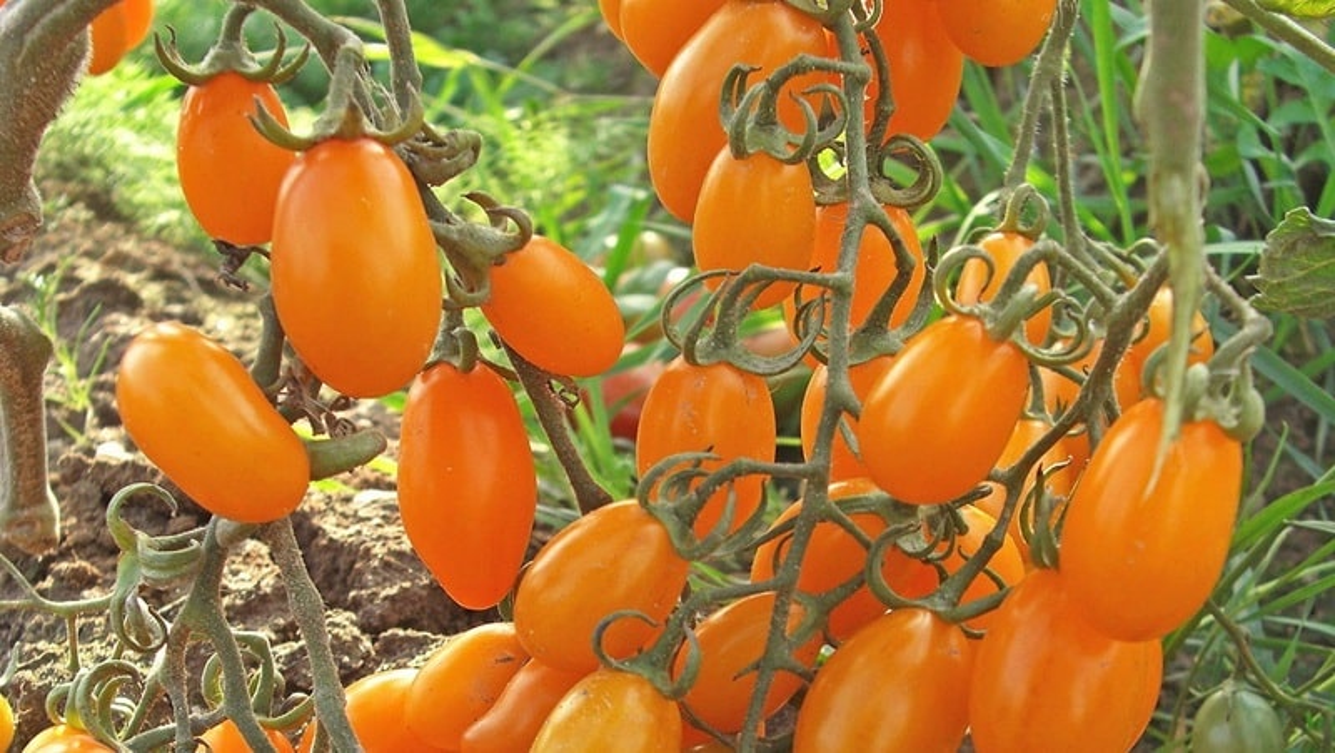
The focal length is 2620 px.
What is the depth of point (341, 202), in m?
0.411
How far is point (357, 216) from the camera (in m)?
0.411
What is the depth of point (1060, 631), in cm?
41.9
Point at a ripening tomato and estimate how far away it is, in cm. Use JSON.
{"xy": [354, 266], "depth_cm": 41.0}
